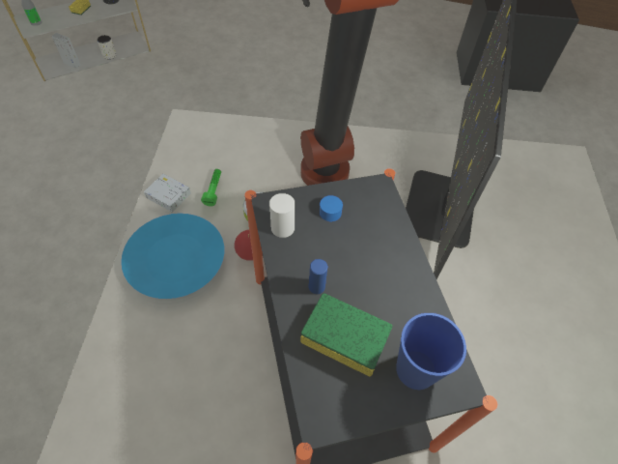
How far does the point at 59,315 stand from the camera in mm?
1816

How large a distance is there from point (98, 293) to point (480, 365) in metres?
1.49

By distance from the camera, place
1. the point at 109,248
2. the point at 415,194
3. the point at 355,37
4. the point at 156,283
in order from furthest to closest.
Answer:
1. the point at 109,248
2. the point at 415,194
3. the point at 156,283
4. the point at 355,37

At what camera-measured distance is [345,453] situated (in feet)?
2.82

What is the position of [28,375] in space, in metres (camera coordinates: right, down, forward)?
(-0.991, 0.507, 1.685)

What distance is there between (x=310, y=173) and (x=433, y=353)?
67.6cm

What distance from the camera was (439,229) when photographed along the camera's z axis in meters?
1.16

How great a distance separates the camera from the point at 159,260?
109.1 centimetres

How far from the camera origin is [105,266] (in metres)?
1.94

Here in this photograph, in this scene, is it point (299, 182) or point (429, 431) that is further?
point (299, 182)

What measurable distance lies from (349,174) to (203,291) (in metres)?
0.48

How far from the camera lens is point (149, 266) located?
1.08 m

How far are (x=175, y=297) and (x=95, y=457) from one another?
32.7cm

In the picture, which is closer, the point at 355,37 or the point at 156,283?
the point at 355,37

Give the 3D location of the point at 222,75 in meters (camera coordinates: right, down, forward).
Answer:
(-0.486, -0.882, 2.662)

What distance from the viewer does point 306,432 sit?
60.0 cm

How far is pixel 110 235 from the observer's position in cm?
203.1
